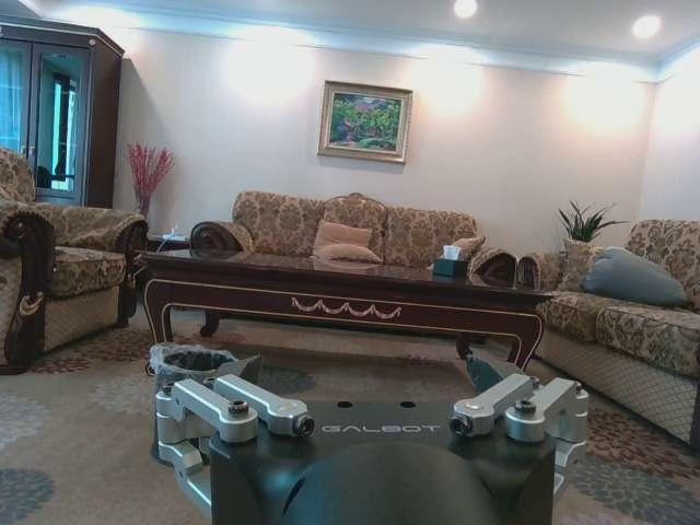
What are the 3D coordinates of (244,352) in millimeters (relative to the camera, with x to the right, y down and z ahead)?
(-528, 461, 2267)

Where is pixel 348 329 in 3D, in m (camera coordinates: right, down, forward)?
(0.028, 0.437, 2.930)

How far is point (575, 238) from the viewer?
364.7 centimetres

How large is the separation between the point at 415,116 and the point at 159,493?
358.4cm

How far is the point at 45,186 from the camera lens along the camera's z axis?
3505 mm

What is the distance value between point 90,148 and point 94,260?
75.88 inches

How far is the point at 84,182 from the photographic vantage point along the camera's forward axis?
345.7cm

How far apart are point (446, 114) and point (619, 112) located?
5.258ft

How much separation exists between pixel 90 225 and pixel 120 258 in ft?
1.09

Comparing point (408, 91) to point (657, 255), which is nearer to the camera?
point (657, 255)

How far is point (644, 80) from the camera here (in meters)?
3.88

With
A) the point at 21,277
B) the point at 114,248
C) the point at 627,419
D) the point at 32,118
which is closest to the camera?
the point at 21,277

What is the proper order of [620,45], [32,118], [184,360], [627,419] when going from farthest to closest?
1. [620,45]
2. [32,118]
3. [627,419]
4. [184,360]

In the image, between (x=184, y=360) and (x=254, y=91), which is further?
(x=254, y=91)

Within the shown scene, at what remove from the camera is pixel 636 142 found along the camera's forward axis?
3916 mm

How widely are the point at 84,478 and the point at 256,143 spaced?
3231 mm

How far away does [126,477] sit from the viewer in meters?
1.09

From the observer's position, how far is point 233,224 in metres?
3.27

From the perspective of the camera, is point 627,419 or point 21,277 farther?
point 627,419

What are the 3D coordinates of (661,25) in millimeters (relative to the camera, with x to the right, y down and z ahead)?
(2488, -1887, 3341)

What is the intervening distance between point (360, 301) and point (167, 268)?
0.81 metres

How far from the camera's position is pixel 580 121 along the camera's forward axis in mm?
3898

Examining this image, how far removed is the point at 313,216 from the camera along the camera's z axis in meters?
3.62
